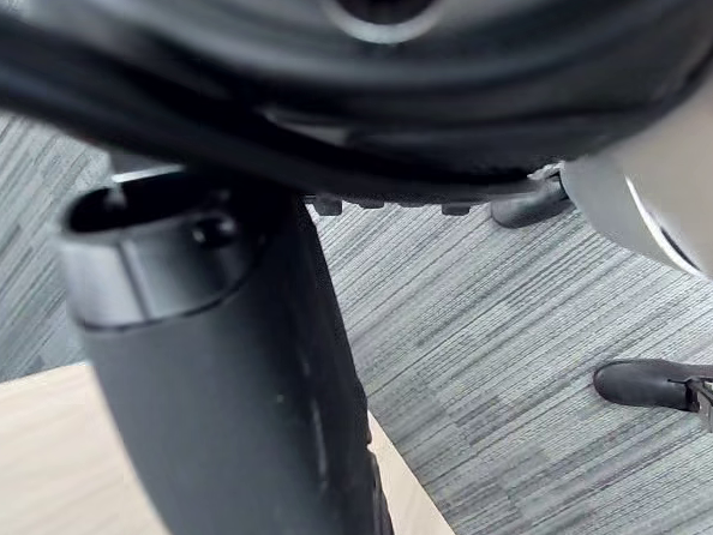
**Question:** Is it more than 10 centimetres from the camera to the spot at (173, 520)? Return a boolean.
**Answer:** false

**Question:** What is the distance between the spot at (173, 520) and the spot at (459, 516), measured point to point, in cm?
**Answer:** 72 centimetres

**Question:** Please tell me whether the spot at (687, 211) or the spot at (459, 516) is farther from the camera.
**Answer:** the spot at (459, 516)

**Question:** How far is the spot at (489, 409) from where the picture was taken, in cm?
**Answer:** 61 centimetres

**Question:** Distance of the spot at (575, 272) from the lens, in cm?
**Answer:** 56 centimetres

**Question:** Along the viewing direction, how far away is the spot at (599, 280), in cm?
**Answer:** 55 centimetres

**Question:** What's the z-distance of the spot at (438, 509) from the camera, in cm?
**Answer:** 64 centimetres

